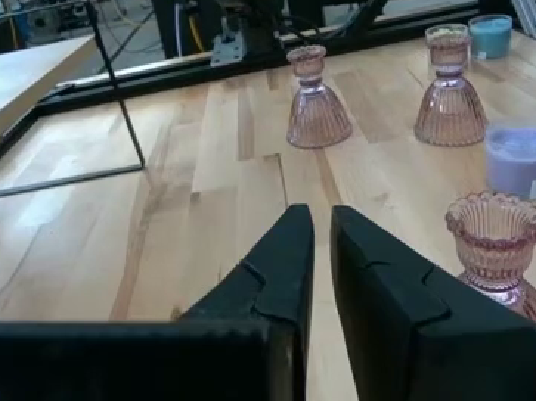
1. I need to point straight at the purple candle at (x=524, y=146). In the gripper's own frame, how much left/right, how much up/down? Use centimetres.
Shift 16.3 centimetres to the right and 6.2 centimetres down.
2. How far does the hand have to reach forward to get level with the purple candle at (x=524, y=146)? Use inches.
8.5 inches along the approach axis.
